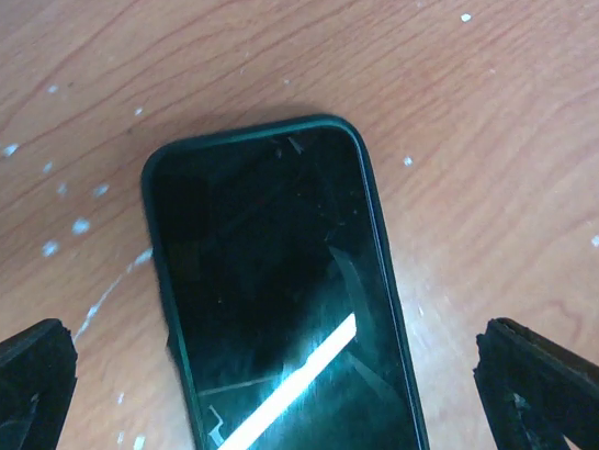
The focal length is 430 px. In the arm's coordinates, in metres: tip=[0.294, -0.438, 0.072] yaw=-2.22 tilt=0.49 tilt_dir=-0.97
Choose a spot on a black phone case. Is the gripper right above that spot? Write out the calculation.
Black phone case: at (315, 121)
Going straight down, the gripper lands at: (254, 301)
Error right in the picture ≈ 0.020 m
Error up in the picture ≈ 0.058 m
Picture right, in the arm's axes = (cos(yaw), sin(yaw)) = (cos(-2.22), sin(-2.22)) = (-0.605, -0.797)
Picture up, in the arm's axes = (-sin(yaw), cos(yaw)) = (0.797, -0.605)
Move = error right × picture right + error up × picture up = 0.020 × (-0.605, -0.797) + 0.058 × (0.797, -0.605) = (0.034, -0.051) m
Goal = tip + move = (0.294, -0.438) + (0.034, -0.051) = (0.328, -0.489) m
Distance to move = √(0.034² + (-0.051)²) = 0.061 m
Lined up (within 0.02 m)? 0.061 ≥ 0.02, so no
